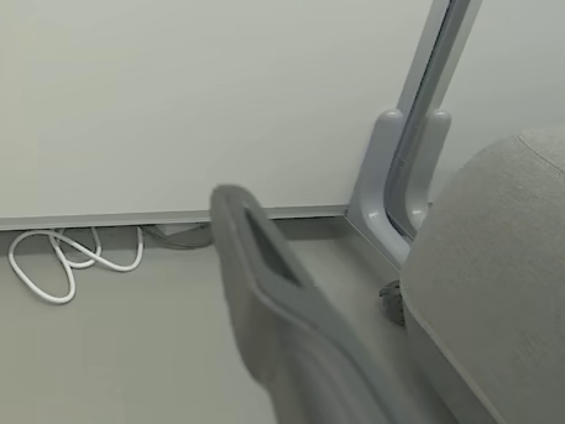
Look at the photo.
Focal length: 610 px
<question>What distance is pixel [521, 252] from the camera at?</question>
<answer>614 millimeters</answer>
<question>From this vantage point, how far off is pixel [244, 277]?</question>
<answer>85 millimeters</answer>
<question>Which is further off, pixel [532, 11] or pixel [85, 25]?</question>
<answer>Pixel [532, 11]</answer>
